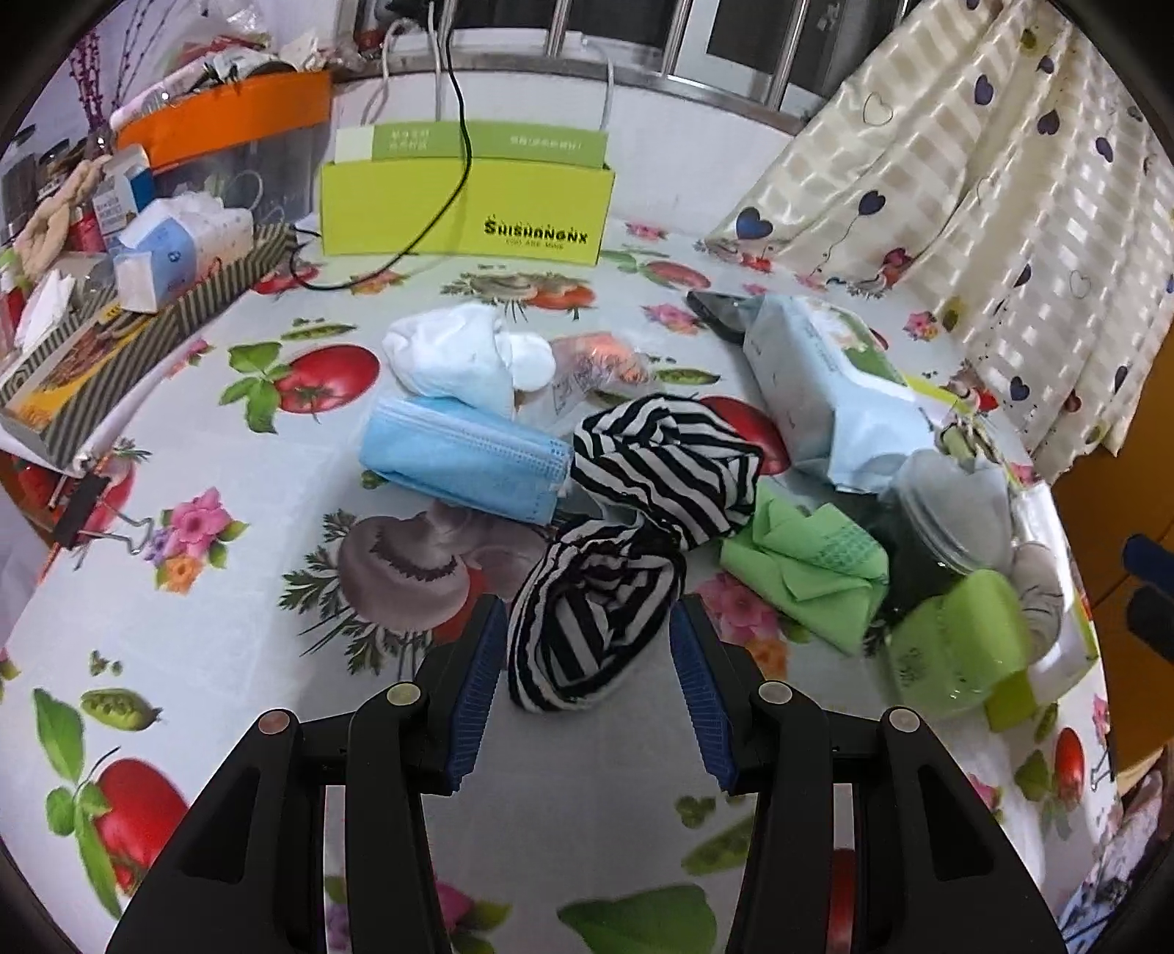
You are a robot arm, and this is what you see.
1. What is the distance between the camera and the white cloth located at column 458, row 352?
Looks like 18 centimetres.
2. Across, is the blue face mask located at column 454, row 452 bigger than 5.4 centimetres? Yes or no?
No.
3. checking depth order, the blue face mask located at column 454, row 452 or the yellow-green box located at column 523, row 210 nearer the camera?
The blue face mask is closer to the camera.
